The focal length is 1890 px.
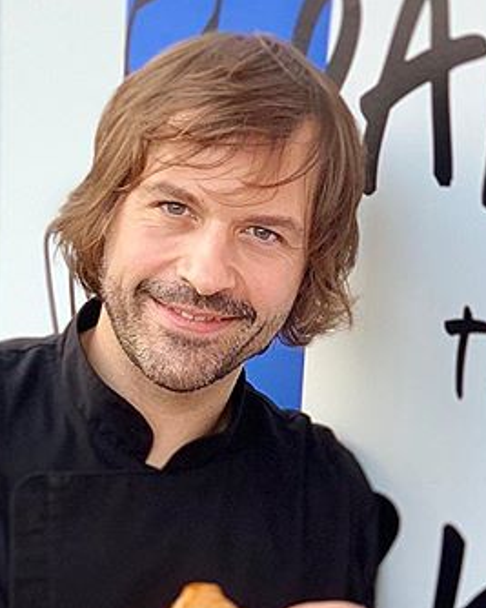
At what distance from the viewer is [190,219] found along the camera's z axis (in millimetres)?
999

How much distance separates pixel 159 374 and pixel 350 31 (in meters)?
0.30

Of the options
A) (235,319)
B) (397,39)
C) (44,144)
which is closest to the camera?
(235,319)

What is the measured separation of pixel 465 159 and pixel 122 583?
0.33 m

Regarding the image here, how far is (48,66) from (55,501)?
451 mm

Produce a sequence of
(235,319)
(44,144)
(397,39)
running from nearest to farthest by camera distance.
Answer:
(235,319)
(397,39)
(44,144)

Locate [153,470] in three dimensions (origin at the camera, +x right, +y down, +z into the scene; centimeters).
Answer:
(-5, 9, 107)

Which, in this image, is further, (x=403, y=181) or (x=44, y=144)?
(x=44, y=144)

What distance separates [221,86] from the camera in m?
1.00

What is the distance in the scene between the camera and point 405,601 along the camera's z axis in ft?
3.99

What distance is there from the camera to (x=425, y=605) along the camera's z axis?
1207 millimetres

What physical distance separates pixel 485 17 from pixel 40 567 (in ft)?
1.37

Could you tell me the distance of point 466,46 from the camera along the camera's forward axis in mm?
1149

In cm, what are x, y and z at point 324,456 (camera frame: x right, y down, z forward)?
(5, 9, 116)

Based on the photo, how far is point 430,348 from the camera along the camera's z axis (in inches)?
46.3

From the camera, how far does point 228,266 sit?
0.99 meters

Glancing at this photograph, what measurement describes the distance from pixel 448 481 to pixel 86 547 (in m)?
0.25

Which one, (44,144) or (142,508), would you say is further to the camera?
(44,144)

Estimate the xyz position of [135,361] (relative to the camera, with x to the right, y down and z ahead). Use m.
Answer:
(-0.06, 0.03, 1.02)

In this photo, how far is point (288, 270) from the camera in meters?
1.02

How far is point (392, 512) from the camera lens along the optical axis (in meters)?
1.21

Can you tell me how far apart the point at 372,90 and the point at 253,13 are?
0.10m
